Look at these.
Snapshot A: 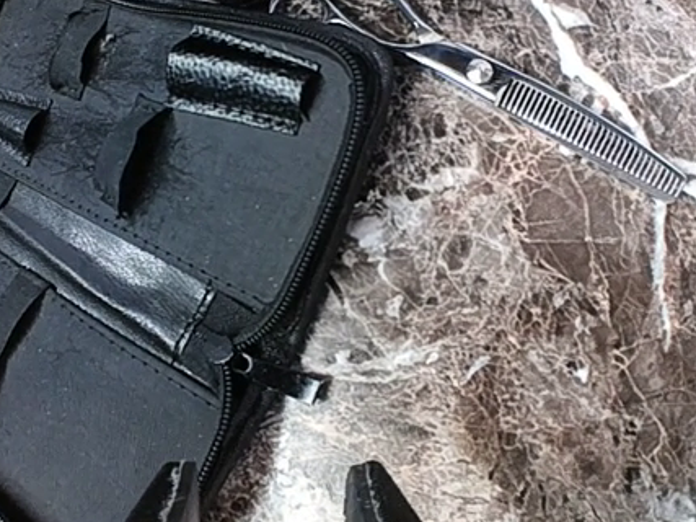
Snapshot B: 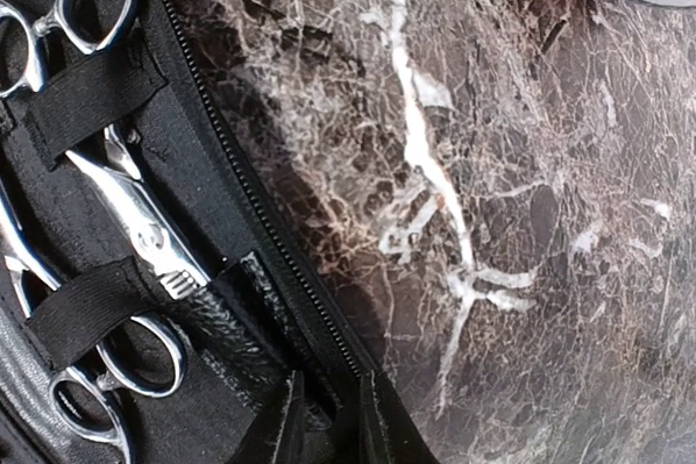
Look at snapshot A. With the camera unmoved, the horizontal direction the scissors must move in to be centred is left.
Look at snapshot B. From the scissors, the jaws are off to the right as seen in the photo.
